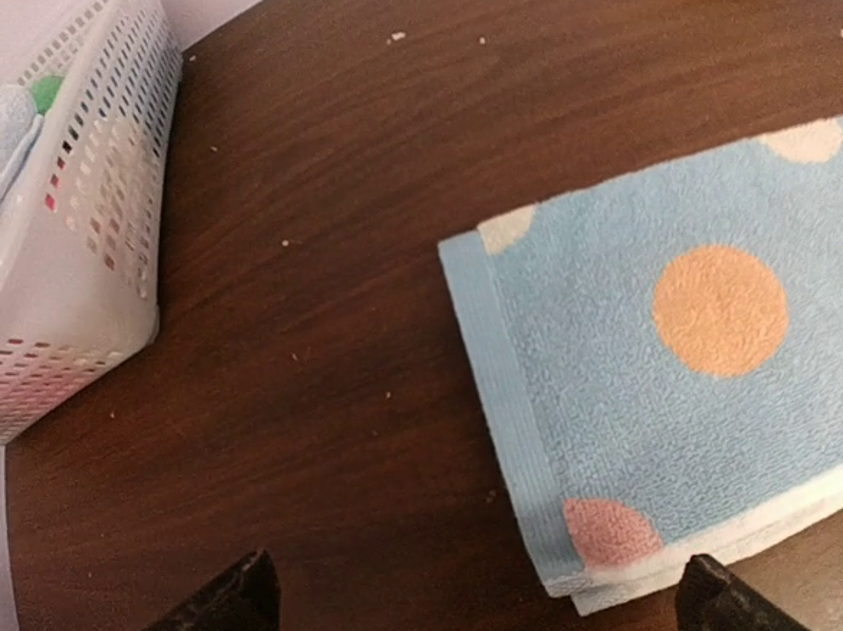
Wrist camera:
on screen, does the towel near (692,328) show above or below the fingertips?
above

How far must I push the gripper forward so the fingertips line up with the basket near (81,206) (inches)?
about 3.6 in

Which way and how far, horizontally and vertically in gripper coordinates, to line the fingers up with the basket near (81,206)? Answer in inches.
6.3 in left / 3.0 in up

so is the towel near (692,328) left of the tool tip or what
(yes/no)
no

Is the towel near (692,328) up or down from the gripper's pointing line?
up

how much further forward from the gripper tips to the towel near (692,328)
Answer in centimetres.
about 6.4 cm

